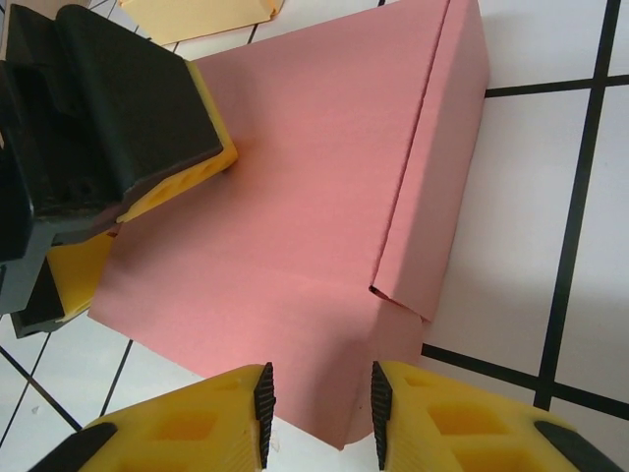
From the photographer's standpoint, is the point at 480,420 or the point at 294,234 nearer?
the point at 480,420

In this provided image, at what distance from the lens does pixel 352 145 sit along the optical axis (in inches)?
4.77

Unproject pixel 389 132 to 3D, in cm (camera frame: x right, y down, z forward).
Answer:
(2.2, -3.2, 11.5)

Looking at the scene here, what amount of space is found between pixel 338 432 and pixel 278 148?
93 millimetres

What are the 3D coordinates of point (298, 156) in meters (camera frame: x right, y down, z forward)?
(-0.005, -0.028, 0.133)

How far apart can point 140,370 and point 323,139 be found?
162mm

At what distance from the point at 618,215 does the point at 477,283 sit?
0.04 m

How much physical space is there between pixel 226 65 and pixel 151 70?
65 millimetres

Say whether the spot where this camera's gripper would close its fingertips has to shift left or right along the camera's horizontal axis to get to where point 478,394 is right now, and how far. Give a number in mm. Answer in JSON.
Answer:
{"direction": "right", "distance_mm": 28}

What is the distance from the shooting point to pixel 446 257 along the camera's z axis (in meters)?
0.13

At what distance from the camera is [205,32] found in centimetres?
29.5

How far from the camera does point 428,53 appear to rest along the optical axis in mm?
117

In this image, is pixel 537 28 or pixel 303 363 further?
pixel 537 28

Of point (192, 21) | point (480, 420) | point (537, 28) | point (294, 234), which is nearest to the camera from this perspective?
point (480, 420)

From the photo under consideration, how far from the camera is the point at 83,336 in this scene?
250 mm

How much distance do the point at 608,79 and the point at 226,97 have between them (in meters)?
0.14

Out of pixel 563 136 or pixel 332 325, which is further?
pixel 563 136

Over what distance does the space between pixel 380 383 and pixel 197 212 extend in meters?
0.10

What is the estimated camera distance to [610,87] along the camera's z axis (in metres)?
0.13

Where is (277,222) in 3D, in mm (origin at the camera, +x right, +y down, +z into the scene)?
(-12, -6, 128)

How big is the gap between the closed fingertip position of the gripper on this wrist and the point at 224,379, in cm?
2.5

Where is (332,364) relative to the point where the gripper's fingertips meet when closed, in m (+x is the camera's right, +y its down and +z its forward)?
(0.003, -0.002, 0.009)

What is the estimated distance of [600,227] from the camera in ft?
0.37

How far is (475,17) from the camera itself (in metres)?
0.13

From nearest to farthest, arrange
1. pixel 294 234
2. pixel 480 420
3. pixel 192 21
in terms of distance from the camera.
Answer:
pixel 480 420 < pixel 294 234 < pixel 192 21

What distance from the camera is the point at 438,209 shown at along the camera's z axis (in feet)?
0.40

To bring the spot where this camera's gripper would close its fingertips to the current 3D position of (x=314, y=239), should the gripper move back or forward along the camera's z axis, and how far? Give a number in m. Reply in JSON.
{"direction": "forward", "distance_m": 0.024}
